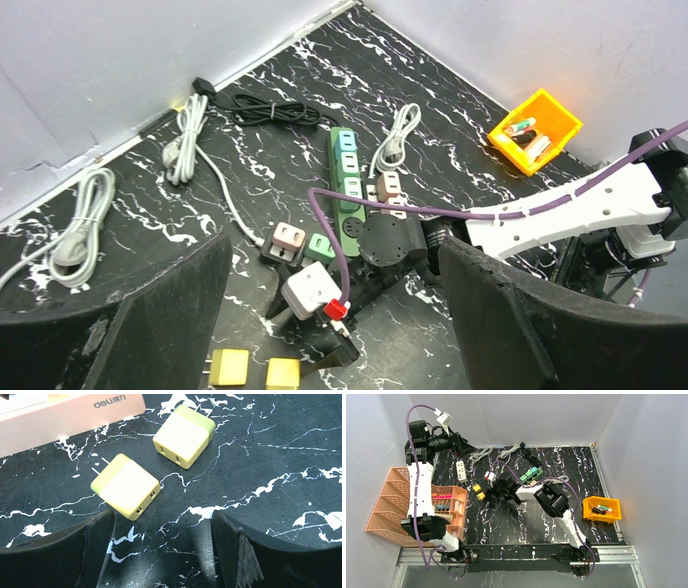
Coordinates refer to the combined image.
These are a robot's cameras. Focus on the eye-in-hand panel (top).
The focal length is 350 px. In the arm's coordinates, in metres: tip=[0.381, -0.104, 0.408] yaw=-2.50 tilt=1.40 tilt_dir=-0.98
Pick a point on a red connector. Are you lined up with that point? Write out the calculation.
Red connector: at (335, 309)
Where the gripper would land, going straight down: (265, 348)
Error right in the picture: about 0.049 m
Error up in the picture: about 0.014 m
Picture right, in the arm's axes = (cos(yaw), sin(yaw)) = (cos(-2.50), sin(-2.50)) = (-0.801, -0.598)
Picture up, in the arm's axes = (-sin(yaw), cos(yaw)) = (0.598, -0.801)
Move = error right * picture right + error up * picture up = 0.049 * (-0.801, -0.598) + 0.014 * (0.598, -0.801) = (-0.031, -0.041) m
Target = tip + move = (0.381, -0.104) + (-0.031, -0.041) = (0.350, -0.145) m
Length of the move = sqrt((-0.031)^2 + (-0.041)^2) = 0.051 m
Lined up (within 0.02 m)? 0.051 >= 0.02, so no
